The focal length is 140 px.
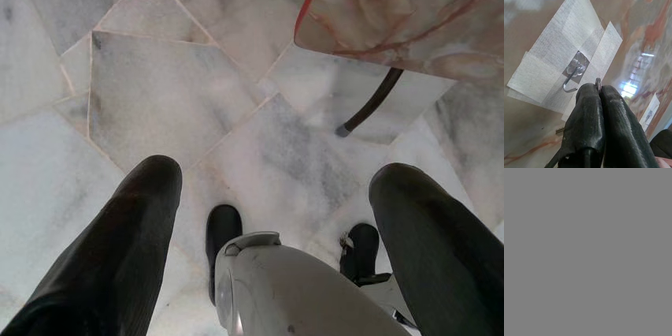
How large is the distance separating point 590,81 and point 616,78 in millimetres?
51

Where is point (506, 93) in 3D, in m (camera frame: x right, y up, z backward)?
(-0.054, -0.006, -0.092)

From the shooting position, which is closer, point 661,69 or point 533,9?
point 533,9

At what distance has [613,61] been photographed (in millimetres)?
164

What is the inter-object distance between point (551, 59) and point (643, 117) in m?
0.325

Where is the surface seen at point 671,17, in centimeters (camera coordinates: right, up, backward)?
(14.5, 11.5, -24.5)

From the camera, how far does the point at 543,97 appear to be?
113mm

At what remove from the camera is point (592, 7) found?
0.114 meters

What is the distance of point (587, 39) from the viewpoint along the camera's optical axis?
123 mm

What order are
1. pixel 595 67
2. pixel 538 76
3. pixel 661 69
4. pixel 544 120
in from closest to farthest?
pixel 538 76, pixel 544 120, pixel 595 67, pixel 661 69

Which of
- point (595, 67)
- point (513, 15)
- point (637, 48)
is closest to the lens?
point (513, 15)

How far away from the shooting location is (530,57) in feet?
0.307

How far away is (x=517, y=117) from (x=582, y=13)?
9.4 centimetres

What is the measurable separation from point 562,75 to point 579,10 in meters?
0.052

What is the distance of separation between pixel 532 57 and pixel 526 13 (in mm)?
27

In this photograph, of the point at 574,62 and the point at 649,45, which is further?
the point at 649,45

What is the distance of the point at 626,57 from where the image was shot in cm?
18.4

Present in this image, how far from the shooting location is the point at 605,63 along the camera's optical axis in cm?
15.5

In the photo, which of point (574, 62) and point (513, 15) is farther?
point (574, 62)

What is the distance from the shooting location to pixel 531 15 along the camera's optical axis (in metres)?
0.085

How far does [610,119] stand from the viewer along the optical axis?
0.206ft

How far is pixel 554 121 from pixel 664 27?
0.757 ft

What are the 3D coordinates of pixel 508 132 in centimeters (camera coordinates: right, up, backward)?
(-5.9, -3.6, -10.3)
